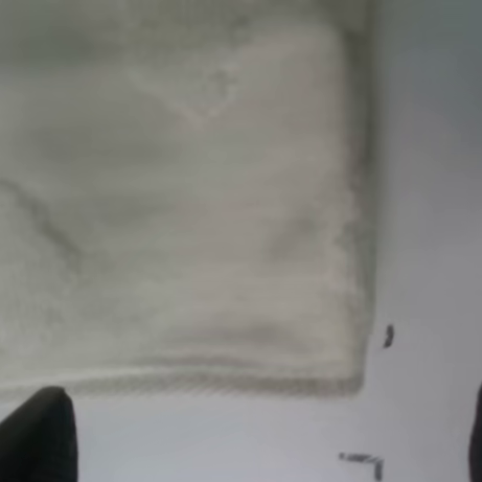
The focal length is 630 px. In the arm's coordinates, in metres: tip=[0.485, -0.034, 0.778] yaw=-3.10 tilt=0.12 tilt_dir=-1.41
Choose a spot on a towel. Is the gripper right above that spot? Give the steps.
Towel: at (170, 209)
Spot straight below the gripper: (263, 335)
Offset right in the picture ≈ -0.023 m
Offset up in the picture ≈ 0.032 m
Picture right, in the arm's axes = (cos(yaw), sin(yaw)) = (cos(-3.10), sin(-3.10)) = (-0.999, -0.042)
Picture up, in the arm's axes = (-sin(yaw), cos(yaw)) = (0.042, -0.999)
Move = offset right × picture right + offset up × picture up = -0.023 × (-0.999, -0.042) + 0.032 × (0.042, -0.999) = (0.024, -0.031) m
New position = tip + move = (0.485, -0.034) + (0.024, -0.031) = (0.509, -0.065) m
Length of the move = √(0.024² + (-0.031)²) = 0.039 m
Lined up (within 0.02 m)? 0.039 ≥ 0.02, so no
